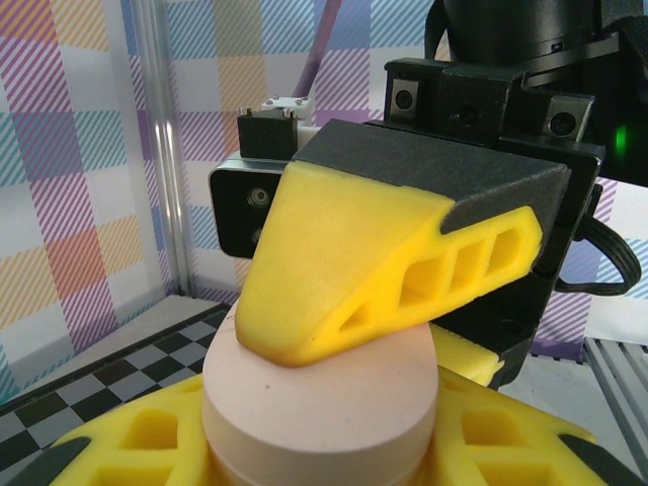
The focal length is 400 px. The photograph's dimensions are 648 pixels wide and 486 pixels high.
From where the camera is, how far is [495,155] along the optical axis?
81 mm

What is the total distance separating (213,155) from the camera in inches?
29.03

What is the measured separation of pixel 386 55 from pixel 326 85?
0.335ft

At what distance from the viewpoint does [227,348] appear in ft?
0.23

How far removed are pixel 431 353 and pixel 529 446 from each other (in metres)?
0.02

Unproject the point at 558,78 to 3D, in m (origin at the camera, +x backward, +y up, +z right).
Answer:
(-0.160, 0.067, 0.098)

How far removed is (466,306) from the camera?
12.6 centimetres

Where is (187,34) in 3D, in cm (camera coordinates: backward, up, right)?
(-67.9, 36.1, -22.5)

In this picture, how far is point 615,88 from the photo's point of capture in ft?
0.55

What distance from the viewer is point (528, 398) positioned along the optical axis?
48.8 centimetres

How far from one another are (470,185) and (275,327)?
0.04m

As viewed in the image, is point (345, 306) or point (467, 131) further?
point (467, 131)

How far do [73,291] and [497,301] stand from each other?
0.65 meters

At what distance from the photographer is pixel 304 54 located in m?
0.63

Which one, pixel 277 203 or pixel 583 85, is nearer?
pixel 277 203

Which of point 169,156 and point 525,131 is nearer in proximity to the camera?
point 525,131

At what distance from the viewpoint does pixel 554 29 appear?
147mm
